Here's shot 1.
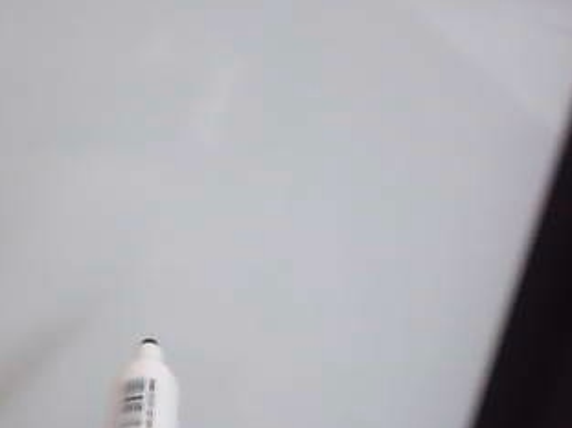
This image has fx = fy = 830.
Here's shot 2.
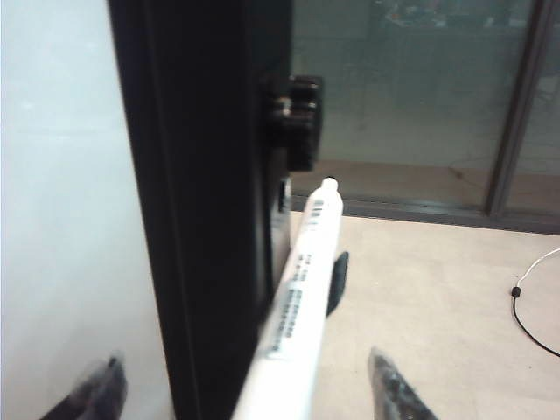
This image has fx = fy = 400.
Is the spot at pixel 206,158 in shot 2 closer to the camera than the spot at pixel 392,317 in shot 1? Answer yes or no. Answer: Yes
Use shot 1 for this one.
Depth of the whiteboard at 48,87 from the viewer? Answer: 25.2cm
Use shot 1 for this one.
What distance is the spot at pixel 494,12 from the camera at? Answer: 24.5cm
